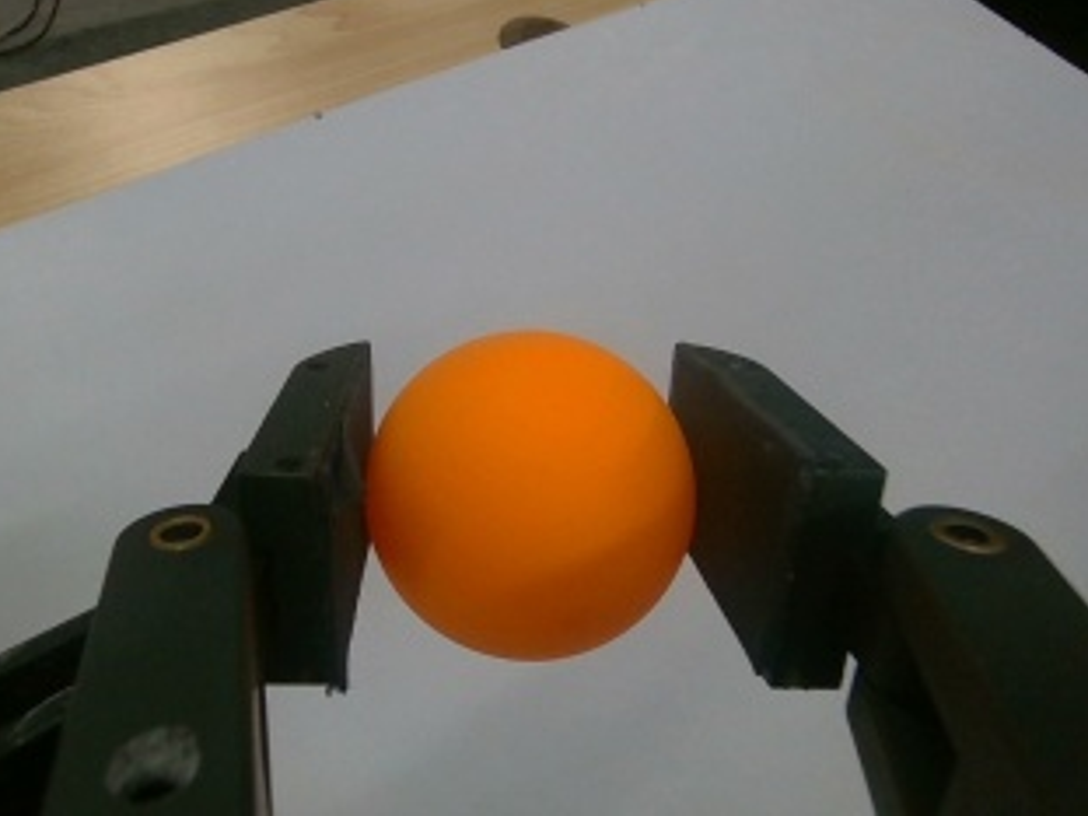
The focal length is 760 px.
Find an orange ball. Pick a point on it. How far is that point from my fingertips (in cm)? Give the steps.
Where the fingertips would meet: pixel (512, 409), depth: about 11.2 cm
Orange ball: pixel (530, 464), depth: about 8.7 cm
Ahead = object depth - fingertip depth = 8.7 - 11.2 = -2.5 cm
Right of the fingertips: about 0.0 cm
Down from the fingertips: about 0.6 cm
Distance = sqrt(ahead^2 + right^2 + down^2) = sqrt((-2.5)^2 + 0.0^2 + 0.6^2) = 2.6 cm
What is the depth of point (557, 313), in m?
0.299
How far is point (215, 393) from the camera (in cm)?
26.4
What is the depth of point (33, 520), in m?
0.236
